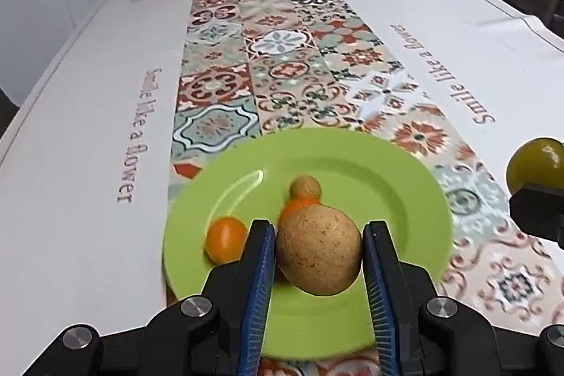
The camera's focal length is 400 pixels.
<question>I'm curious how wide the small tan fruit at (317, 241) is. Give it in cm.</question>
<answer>Just about 2.5 cm.</answer>
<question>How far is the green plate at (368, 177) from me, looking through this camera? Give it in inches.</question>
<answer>Maybe 13.3 in.</answer>
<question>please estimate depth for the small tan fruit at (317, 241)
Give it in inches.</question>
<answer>4.5 in.</answer>
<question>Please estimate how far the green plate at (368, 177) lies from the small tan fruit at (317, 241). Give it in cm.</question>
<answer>Around 22.8 cm, point to point.</answer>
